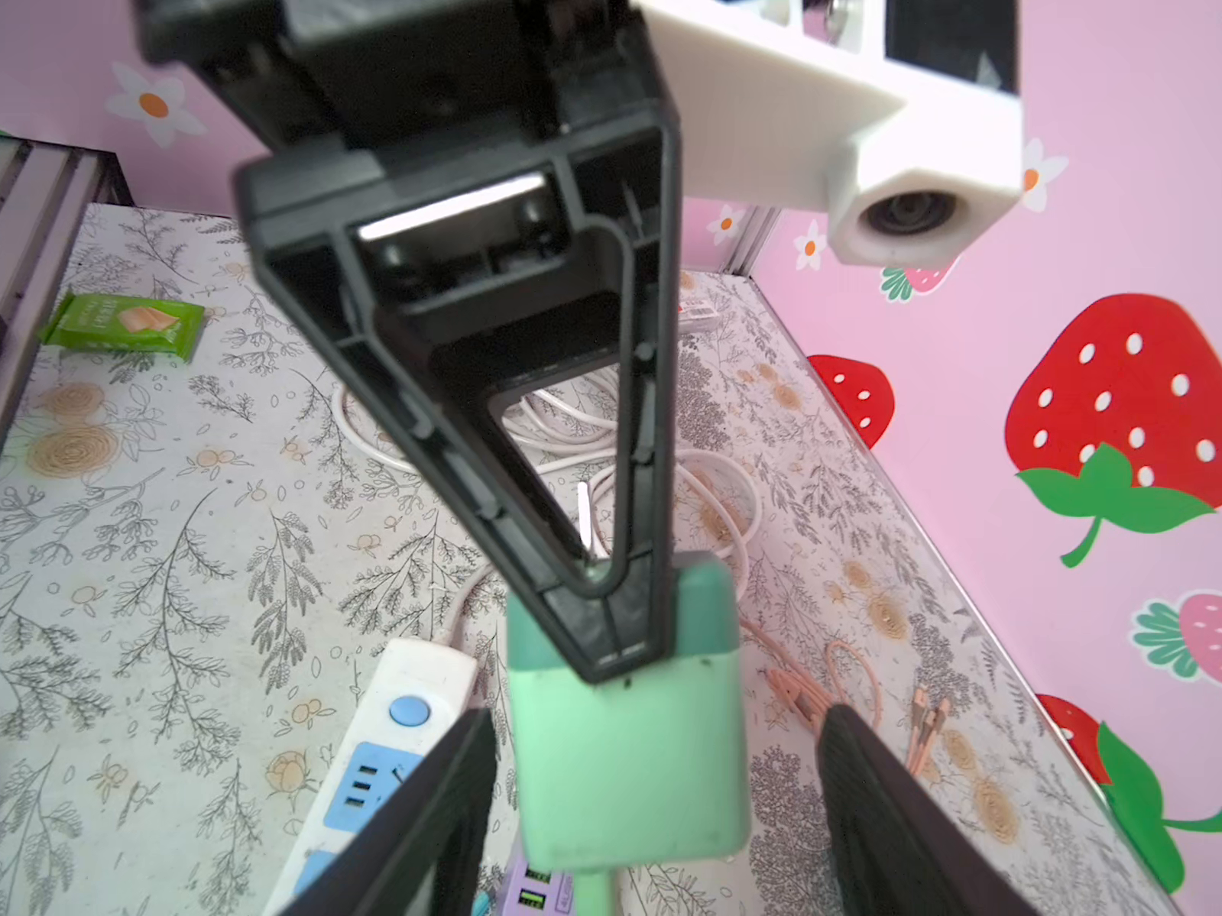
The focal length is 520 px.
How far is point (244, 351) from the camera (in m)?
0.401
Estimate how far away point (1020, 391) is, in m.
0.510
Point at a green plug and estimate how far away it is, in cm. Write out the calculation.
Position in the image: (630, 762)
Edges: (514, 744), (745, 726)
Apparent size = √((745 − 514)² + (744 − 726)²) = 232 px
True size ≈ 3.9 cm
Distance from the camera = focal length × true size ÷ apparent size = 520 × 3.9 ÷ 232 = 8.7 cm
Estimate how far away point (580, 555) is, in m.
0.092
